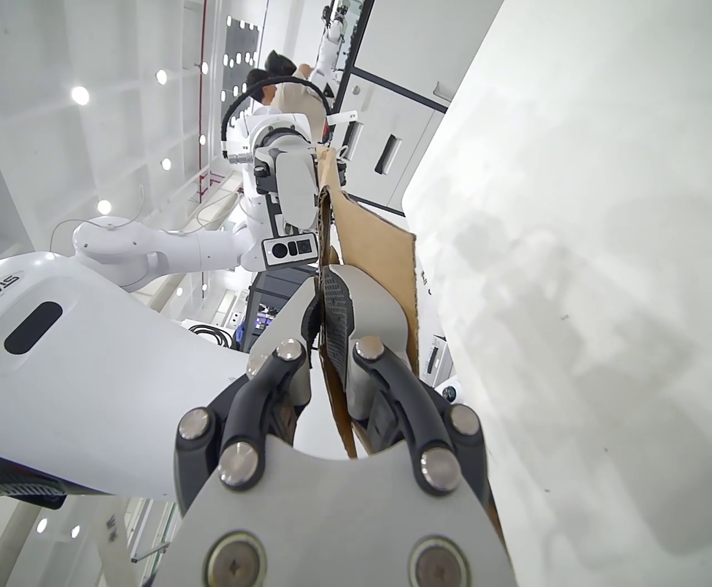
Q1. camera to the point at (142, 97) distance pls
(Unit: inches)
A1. 171.4 in

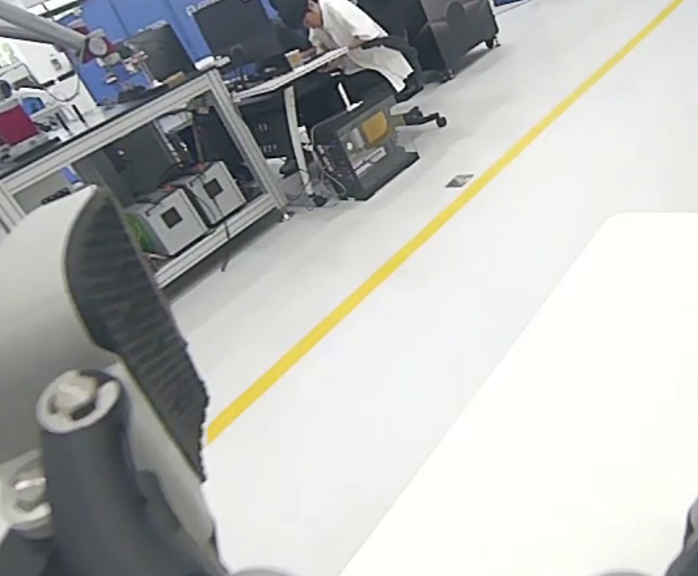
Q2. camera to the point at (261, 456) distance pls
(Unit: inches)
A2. 78.8 in

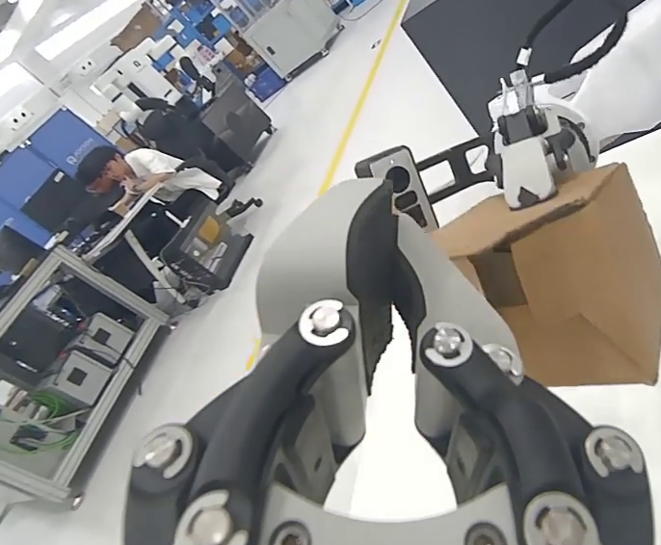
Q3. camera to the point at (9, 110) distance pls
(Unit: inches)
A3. 246.3 in

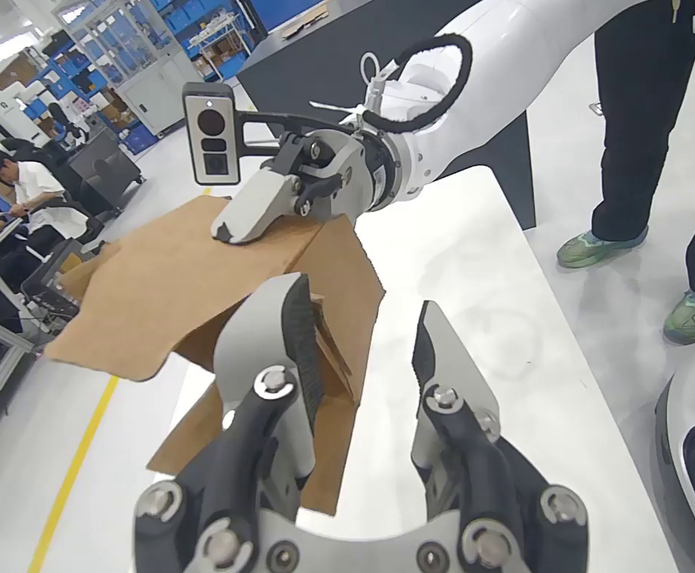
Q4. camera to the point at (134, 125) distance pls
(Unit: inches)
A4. 191.3 in

